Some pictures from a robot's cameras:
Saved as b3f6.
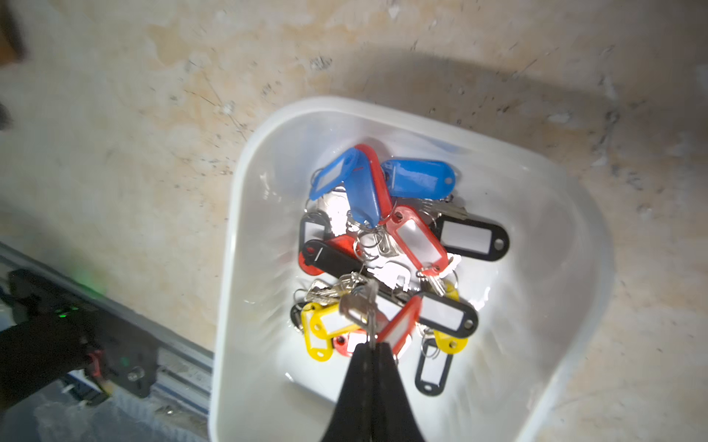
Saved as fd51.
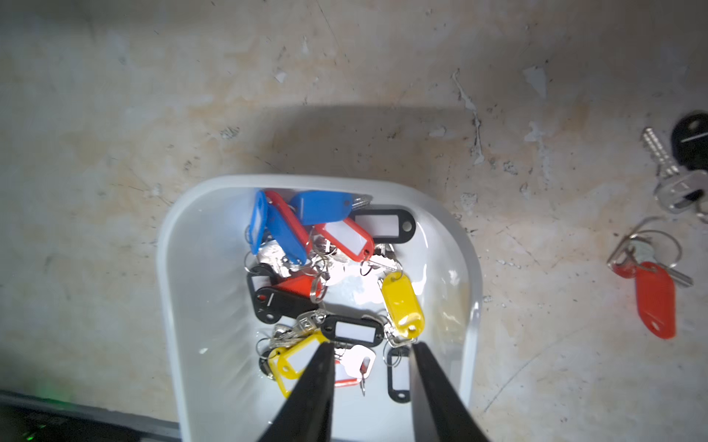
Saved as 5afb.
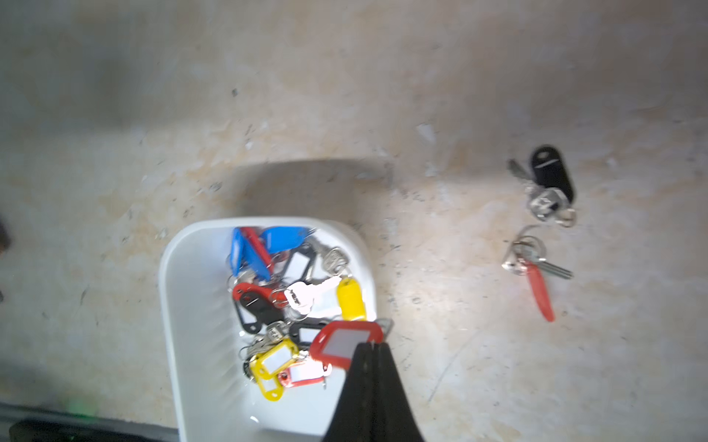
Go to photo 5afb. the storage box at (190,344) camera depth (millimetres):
200
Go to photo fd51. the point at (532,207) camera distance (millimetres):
163
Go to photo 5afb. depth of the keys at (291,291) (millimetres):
234
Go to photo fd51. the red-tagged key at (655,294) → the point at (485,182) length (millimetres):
127
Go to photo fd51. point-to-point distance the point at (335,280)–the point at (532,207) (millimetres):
143
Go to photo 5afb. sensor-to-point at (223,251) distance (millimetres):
232
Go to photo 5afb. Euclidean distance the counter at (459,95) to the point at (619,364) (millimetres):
246
